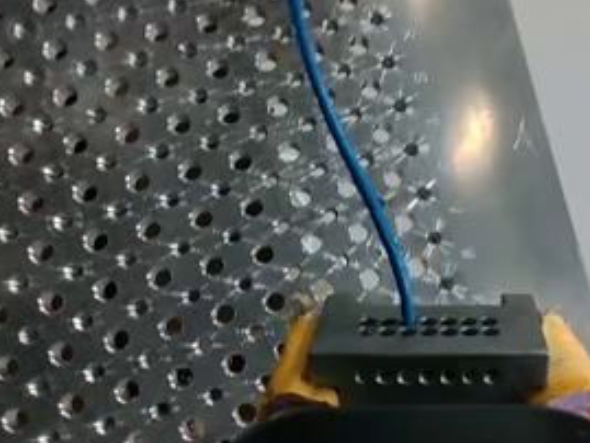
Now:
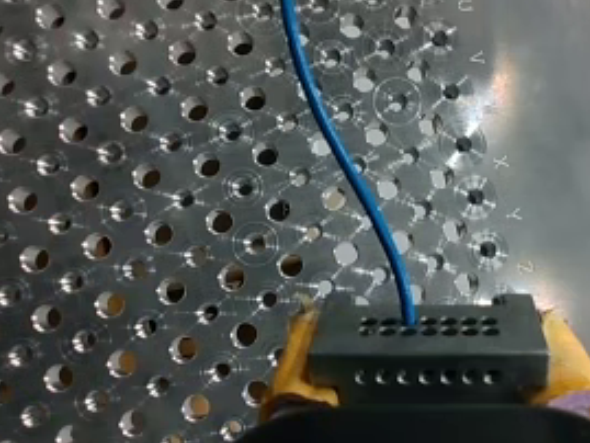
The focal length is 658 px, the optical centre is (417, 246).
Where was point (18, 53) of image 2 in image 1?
[37, 127]
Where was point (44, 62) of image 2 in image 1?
[59, 134]
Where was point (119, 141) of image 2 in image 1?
[126, 200]
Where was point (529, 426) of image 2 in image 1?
on the gripper
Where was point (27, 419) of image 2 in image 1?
out of view
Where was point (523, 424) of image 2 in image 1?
on the gripper
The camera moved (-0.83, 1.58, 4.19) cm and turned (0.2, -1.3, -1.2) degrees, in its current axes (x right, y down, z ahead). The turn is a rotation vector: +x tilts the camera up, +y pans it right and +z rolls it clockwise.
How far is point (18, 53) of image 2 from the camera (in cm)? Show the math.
In image 1: (37, 127)
Lens distortion: small
Without the rotation = (37, 127) rotated by (-0.2, 1.3, 1.2) degrees = (59, 123)
Parallax in y = 123 − 53 = 70 px
Pixels from centre = 123 − 246 = -123 px
Depth = (focal length × move down − pixels from centre × move ahead) / parallax = (658 × 1.58 − (-123) × 4.19) / 70 = (1039.64 − (-515.37)) / 70 = 1555.01 / 70 = 22.2 cm
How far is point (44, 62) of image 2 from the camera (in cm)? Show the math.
In image 1: (59, 134)
Lens distortion: small
Without the rotation = (59, 134) rotated by (-0.2, 1.3, 1.2) degrees = (81, 130)
Parallax in y = 130 − 62 = 68 px
Pixels from centre = 130 − 246 = -116 px
Depth = (focal length × move down − pixels from centre × move ahead) / parallax = (658 × 1.58 − (-116) × 4.19) / 68 = (1039.64 − (-486.04)) / 68 = 1525.68 / 68 = 22.4 cm
